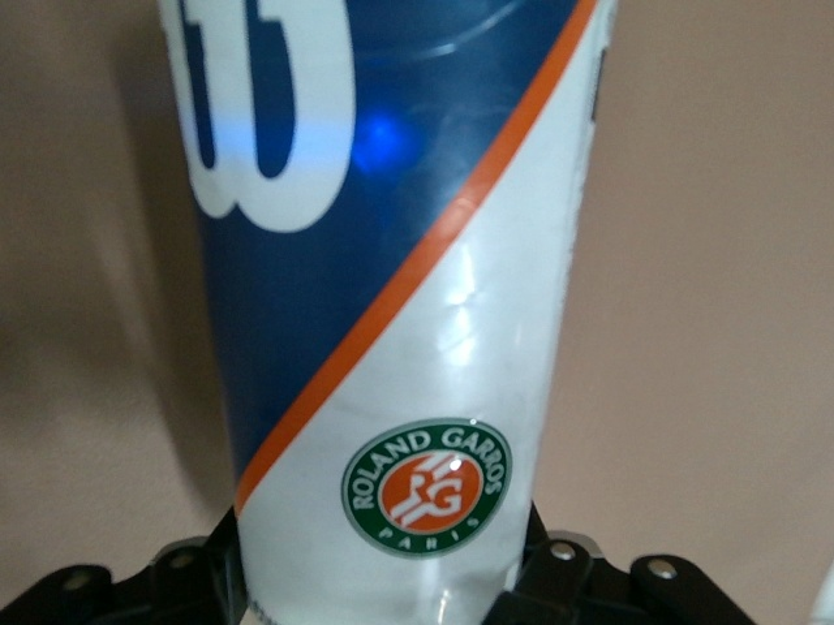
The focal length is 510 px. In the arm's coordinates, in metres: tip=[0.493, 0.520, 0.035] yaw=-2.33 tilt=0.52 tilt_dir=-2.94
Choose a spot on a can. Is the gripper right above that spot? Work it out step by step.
Can: at (386, 152)
Going straight down, the gripper lands at: (344, 425)
Error right in the image ≈ -0.019 m (as if seen from straight overhead; perspective puts the point's pixel right of the landing spot)
Error up in the image ≈ 0.113 m
Image right, in the arm's axes = (cos(yaw), sin(yaw)) = (cos(-2.33), sin(-2.33)) = (-0.688, -0.725)
Image up, in the arm's axes = (-sin(yaw), cos(yaw)) = (0.725, -0.688)
Move = error right · image right + error up · image up = -0.019 · (-0.688, -0.725) + 0.113 · (0.725, -0.688) = (0.095, -0.064) m
Target = tip + move = (0.493, 0.520) + (0.095, -0.064) = (0.588, 0.456) m
Length of the move = √(0.095² + (-0.064)²) = 0.115 m
Lined up (within 0.02 m)? 0.115 ≥ 0.02, so no
